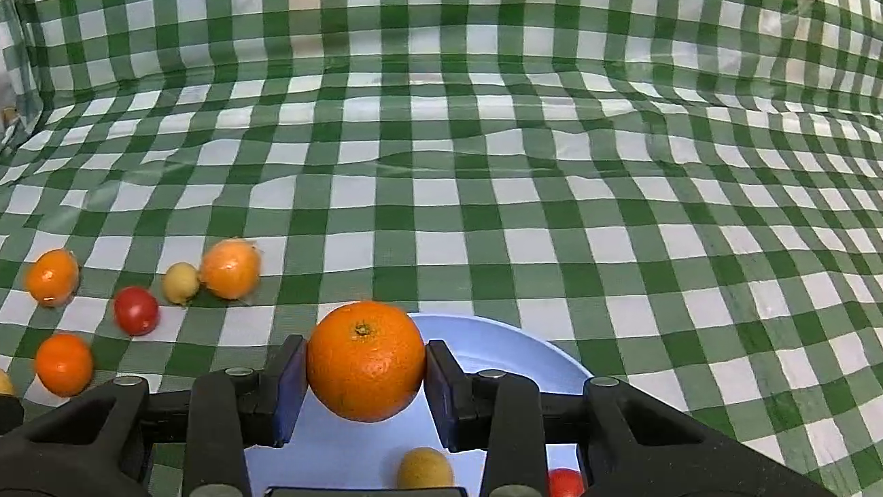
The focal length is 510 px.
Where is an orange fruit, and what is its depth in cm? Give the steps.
Location: (365, 353)
Edges: (365, 301), (365, 421)
Apparent span = 421 − 301 = 120 px
Actual span ≈ 3.3 cm
Depth = focal length × actual span / apparent span = 510 × 3.3 / 120 = 14.0 cm
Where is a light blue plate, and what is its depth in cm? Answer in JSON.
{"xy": [331, 451], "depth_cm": 24.0}
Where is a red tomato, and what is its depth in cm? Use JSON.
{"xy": [134, 307], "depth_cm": 29.8}
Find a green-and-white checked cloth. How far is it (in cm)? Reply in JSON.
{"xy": [565, 58], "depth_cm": 51.0}
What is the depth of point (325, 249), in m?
0.349
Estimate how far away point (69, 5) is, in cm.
47.2
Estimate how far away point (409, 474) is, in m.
0.210
